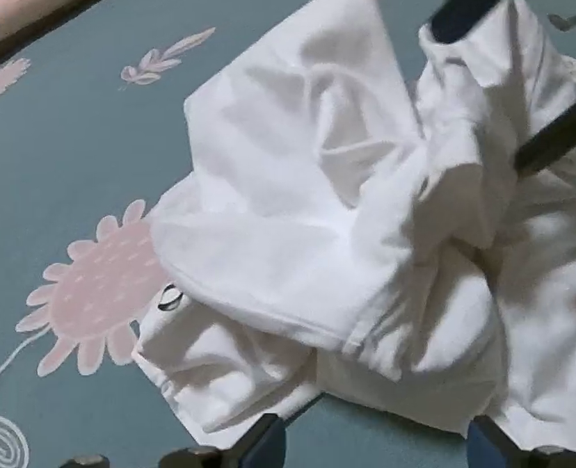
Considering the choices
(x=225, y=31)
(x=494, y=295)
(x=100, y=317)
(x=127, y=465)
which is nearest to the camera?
(x=494, y=295)

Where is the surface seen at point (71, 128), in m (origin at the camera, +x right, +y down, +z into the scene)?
(-0.221, -0.111, 0.489)

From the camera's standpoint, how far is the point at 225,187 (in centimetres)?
22.1

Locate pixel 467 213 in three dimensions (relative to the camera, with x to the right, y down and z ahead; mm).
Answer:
(61, -8, 173)

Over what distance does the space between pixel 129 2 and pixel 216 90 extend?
640 mm

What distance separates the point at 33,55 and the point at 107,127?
16.59 inches

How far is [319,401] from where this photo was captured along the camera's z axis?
22.7cm

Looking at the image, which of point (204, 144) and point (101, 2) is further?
point (101, 2)

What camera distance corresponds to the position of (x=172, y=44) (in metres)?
0.554

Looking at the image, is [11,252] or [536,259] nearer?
[536,259]

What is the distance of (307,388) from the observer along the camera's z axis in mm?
227

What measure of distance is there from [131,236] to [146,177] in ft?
0.206

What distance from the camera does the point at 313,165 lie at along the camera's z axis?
7.77 inches

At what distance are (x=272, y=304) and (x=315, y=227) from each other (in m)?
0.035

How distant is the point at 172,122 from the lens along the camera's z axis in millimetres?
429

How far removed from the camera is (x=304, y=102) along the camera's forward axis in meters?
0.202

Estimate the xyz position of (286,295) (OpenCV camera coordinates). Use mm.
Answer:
(-1, 21, 177)

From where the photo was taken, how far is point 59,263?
13.74 inches

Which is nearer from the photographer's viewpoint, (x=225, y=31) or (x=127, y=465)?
(x=127, y=465)

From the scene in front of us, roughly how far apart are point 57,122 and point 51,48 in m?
0.303

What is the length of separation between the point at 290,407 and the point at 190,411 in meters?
0.049

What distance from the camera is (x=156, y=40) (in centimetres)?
57.9

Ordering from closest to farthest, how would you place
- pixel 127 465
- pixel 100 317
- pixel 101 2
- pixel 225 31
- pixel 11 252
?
pixel 127 465
pixel 100 317
pixel 11 252
pixel 225 31
pixel 101 2
